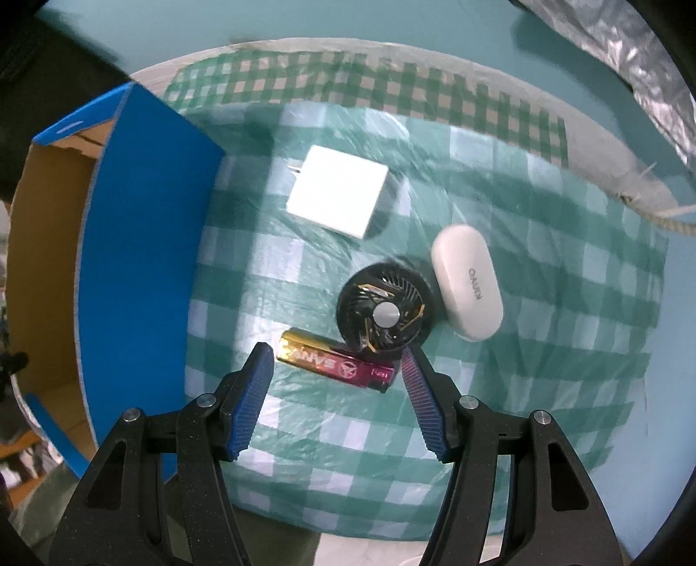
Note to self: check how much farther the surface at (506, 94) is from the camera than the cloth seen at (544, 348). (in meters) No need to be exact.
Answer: The surface at (506, 94) sits deeper in the scene than the cloth seen at (544, 348), by 0.27m.
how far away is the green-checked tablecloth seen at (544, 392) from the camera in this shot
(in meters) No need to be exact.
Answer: The green-checked tablecloth seen at (544, 392) has a depth from the camera of 0.16m.
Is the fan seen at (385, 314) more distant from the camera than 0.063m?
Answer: yes
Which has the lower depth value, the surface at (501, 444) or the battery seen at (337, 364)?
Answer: For the surface at (501, 444) versus the battery seen at (337, 364), closer to the camera is the surface at (501, 444).
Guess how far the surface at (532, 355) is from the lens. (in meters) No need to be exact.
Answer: By my estimate, the surface at (532, 355) is 0.16m from the camera.
